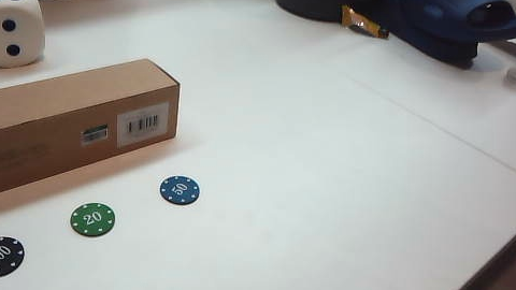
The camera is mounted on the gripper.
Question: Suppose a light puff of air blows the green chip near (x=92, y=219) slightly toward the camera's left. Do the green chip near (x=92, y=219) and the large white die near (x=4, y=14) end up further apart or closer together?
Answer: Closer together

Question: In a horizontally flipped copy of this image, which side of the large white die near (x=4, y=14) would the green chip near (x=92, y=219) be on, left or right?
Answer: Left

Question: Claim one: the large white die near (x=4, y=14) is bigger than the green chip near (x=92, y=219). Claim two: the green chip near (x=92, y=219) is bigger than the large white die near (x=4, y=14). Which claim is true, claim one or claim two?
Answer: Claim one

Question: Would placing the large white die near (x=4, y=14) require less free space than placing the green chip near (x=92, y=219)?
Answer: No

